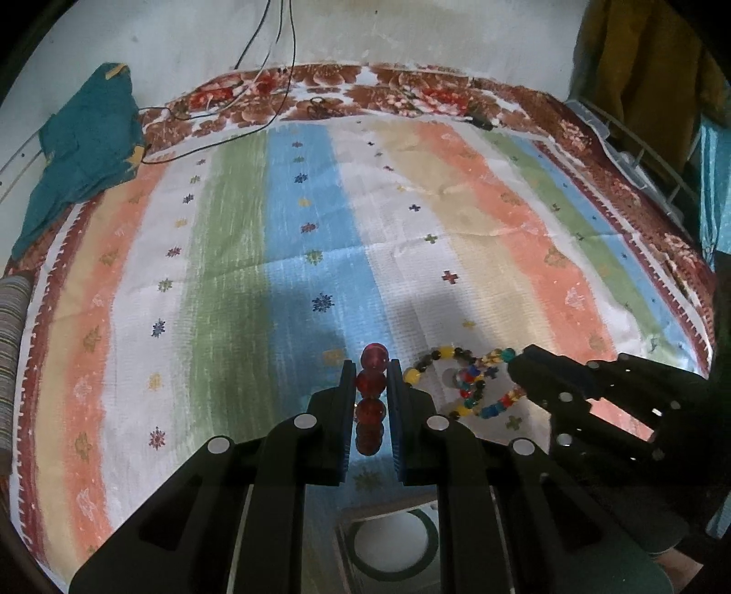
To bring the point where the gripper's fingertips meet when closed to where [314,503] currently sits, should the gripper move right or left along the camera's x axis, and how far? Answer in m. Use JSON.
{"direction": "left", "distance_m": 0.044}

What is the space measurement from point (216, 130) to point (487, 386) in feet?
2.35

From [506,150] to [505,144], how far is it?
0.04m

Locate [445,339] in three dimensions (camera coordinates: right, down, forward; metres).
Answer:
(0.074, 0.037, 0.270)

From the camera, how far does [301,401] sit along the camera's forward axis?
0.23 metres

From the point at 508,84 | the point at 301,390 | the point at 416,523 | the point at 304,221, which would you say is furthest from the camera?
the point at 508,84

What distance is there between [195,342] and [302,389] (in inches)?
4.75

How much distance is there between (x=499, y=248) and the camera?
1.129ft

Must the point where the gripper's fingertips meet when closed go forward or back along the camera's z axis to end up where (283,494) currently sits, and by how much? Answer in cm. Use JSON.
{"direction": "back", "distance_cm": 8.2}

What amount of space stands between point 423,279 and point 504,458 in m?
0.25

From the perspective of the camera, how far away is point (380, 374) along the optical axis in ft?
0.40

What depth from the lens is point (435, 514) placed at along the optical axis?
17.7cm

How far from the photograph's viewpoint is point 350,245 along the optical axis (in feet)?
1.07

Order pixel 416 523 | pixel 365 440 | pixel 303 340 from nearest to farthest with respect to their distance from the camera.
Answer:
pixel 365 440
pixel 416 523
pixel 303 340

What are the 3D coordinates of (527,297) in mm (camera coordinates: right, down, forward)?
(192, -5, 306)

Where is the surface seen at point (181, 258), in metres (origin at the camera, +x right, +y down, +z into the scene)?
(-0.238, -0.054, 0.294)

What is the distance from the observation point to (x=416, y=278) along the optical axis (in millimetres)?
305

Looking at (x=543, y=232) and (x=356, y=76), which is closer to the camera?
(x=543, y=232)

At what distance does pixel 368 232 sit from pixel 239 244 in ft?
0.53

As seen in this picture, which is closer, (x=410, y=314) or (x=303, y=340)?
(x=303, y=340)

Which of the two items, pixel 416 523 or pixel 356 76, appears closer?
pixel 416 523

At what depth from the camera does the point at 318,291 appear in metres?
0.29

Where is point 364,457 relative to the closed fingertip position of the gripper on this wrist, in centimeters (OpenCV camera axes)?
(-0.5, 9.3, 7.5)

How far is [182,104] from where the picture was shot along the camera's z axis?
1.728 feet

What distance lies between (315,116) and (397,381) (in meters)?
0.66

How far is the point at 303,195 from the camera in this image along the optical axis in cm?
37.4

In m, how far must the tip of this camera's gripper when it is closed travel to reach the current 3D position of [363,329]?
0.14
